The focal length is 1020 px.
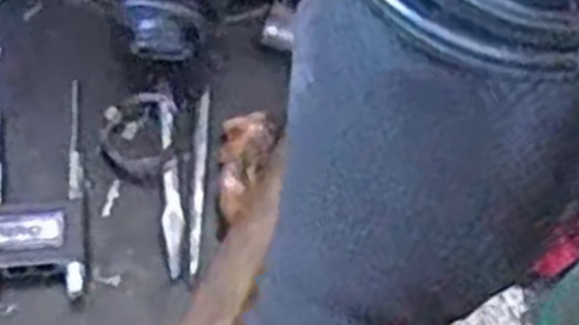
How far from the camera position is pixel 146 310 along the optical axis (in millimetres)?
539

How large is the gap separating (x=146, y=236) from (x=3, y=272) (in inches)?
3.13

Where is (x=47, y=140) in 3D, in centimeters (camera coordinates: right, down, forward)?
(-14.2, -1.3, 59.2)

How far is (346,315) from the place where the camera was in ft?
0.858

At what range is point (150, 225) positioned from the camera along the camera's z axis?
570 millimetres

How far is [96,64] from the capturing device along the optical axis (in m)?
0.630

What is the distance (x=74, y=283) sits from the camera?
1.759 ft

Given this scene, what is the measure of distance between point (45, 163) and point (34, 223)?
4.6 centimetres

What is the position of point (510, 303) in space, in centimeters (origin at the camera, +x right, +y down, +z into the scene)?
(11.9, 7.6, 56.5)

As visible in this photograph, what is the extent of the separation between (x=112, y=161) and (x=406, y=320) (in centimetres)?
35.7

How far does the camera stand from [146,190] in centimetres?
58.1

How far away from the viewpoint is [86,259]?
0.551m

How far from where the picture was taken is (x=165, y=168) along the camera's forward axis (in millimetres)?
586

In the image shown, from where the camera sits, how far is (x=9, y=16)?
0.645 m

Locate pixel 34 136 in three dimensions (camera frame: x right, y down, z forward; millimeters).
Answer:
(-150, -15, 595)
